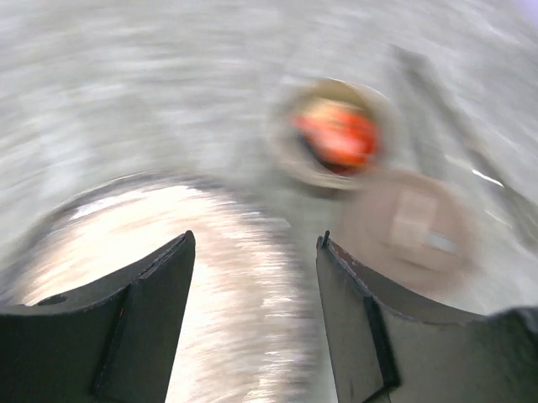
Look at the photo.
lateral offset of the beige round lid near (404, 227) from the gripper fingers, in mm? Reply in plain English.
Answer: Relative to the jaws, the side-to-side position of the beige round lid near (404, 227) is 123 millimetres right.
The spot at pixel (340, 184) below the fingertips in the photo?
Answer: No.
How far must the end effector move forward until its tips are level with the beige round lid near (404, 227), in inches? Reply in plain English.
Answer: The gripper's remaining advance to be level with the beige round lid near (404, 227) is 3.3 inches.
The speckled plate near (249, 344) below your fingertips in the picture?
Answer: Yes.
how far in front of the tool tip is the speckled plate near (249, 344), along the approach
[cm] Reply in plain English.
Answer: Moving straight along its axis, the tool tip reaches the level of the speckled plate near (249, 344) after 0.7 centimetres.
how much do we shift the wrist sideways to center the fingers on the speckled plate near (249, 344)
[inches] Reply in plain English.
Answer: The horizontal offset in the image from the tool tip to the speckled plate near (249, 344) is 0.4 inches left.
